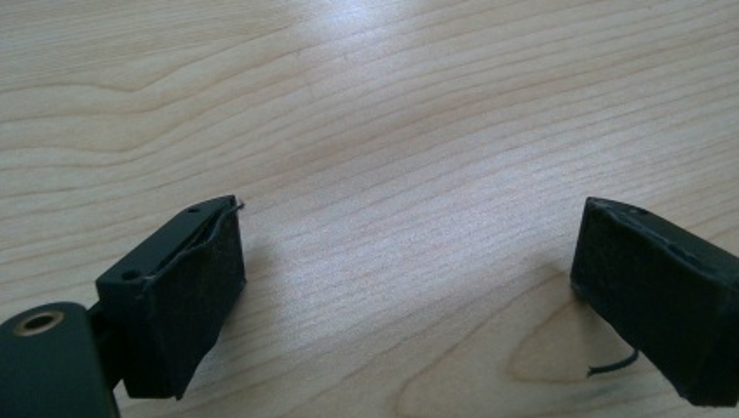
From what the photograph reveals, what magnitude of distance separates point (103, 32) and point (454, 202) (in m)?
0.144

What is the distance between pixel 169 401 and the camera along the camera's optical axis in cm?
8.7

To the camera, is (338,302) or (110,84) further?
(110,84)

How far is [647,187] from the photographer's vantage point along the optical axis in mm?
113

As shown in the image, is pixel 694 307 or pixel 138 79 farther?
pixel 138 79

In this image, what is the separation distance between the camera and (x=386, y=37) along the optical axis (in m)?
0.139

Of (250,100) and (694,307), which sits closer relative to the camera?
(694,307)

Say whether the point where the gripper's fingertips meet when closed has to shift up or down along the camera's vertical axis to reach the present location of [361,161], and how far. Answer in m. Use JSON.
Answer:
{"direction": "up", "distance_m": 0.022}

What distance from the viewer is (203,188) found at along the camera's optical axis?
114 millimetres

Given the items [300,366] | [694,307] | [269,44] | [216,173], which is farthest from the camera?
[269,44]

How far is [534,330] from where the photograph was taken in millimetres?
96

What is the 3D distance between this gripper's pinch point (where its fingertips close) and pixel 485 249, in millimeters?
24

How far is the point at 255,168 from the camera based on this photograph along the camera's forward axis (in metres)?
0.117

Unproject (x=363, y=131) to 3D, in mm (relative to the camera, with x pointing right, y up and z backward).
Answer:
(-2, 25, -122)

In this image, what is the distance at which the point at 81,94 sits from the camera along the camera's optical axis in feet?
0.424

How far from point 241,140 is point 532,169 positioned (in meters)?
0.092

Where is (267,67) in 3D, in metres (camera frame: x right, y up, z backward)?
(-0.036, 0.050, -0.133)

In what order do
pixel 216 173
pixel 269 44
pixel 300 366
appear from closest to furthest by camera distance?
pixel 300 366, pixel 216 173, pixel 269 44

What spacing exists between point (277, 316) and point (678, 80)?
15.2 centimetres

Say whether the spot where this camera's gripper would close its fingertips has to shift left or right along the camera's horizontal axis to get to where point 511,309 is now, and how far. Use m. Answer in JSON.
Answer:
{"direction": "right", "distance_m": 0.027}

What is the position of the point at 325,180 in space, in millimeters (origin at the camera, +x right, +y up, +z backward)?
(-14, 9, -115)

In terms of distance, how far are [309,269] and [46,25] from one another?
143 millimetres

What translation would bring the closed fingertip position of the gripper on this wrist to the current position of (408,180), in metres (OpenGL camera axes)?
(0.002, 0.016, -0.001)

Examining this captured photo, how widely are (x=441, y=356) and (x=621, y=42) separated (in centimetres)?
12.9

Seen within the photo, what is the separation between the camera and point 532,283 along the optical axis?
0.101m

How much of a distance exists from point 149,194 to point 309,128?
0.173 feet

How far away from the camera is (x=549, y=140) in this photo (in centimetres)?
12.0
